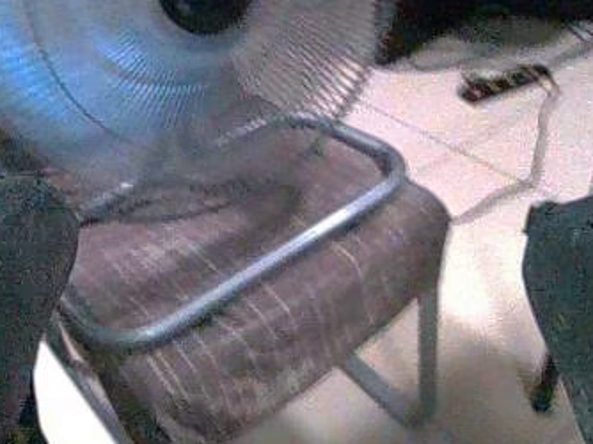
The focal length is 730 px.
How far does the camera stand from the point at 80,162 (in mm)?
590

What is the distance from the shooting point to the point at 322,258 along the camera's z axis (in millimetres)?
743

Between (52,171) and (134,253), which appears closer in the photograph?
(52,171)

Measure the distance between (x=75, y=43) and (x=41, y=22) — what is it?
0.095 feet

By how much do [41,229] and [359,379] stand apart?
39.79 inches

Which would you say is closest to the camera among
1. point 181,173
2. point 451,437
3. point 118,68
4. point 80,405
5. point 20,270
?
point 20,270

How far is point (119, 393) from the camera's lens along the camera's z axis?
0.68 meters

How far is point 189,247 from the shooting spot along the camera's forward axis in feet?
2.49

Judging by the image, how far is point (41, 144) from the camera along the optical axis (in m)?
0.56

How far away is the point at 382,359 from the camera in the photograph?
3.600 feet

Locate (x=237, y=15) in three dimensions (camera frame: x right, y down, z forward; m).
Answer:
(-0.047, -0.164, 0.568)

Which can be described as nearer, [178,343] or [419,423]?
[178,343]

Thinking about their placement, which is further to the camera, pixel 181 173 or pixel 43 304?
pixel 181 173

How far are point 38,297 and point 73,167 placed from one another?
0.53 metres

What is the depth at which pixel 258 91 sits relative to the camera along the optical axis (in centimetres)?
67.0

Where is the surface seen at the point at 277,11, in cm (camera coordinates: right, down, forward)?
(-1.6, -18.4, 62.6)

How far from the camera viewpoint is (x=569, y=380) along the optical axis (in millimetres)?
94

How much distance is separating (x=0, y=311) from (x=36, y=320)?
0.044ft

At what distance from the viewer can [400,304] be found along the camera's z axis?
2.617 ft

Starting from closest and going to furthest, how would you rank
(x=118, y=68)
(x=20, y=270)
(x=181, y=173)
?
(x=20, y=270) < (x=118, y=68) < (x=181, y=173)

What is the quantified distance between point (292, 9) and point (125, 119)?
18.2 cm

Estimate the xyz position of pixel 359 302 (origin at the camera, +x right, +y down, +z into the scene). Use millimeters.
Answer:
(62, 80, 756)

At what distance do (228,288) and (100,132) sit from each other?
0.21 m
